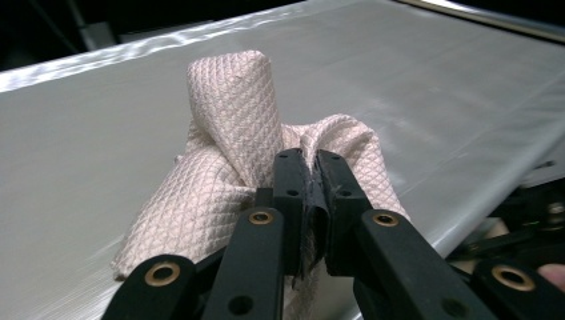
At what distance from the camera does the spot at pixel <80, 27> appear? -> 1650 mm
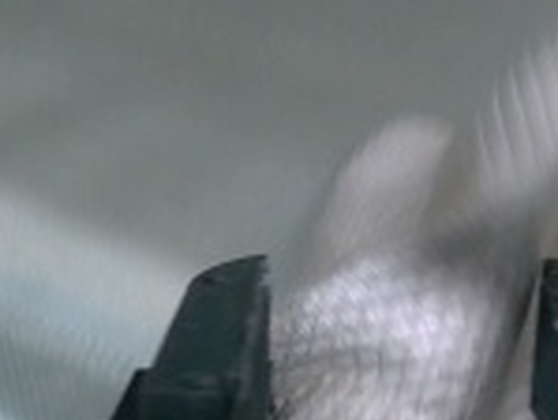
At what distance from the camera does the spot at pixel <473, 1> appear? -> 210 mm
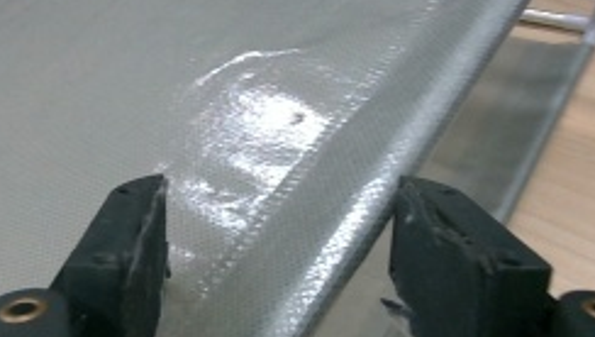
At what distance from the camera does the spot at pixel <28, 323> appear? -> 59 mm
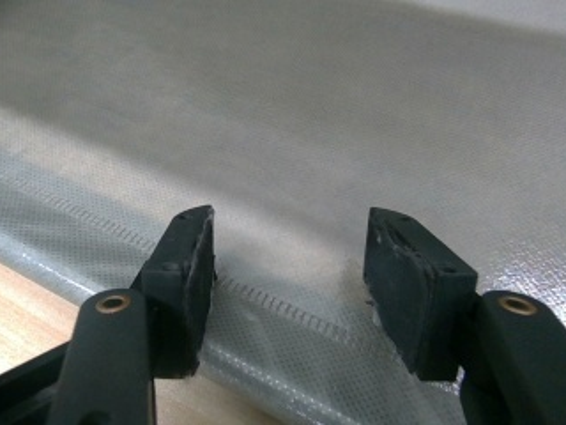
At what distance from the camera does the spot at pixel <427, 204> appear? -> 116 mm
